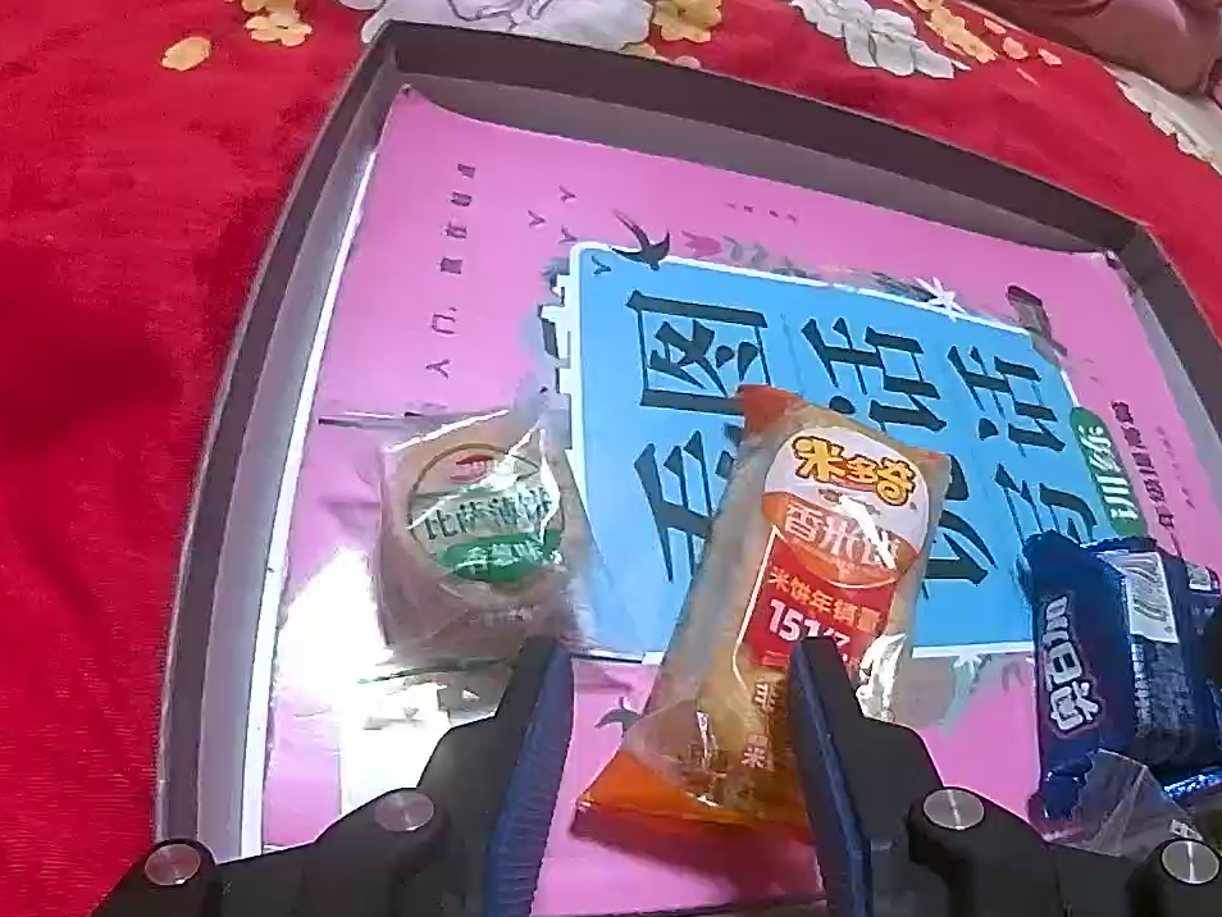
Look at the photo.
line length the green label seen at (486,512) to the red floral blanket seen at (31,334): 120mm
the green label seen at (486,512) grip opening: 26mm
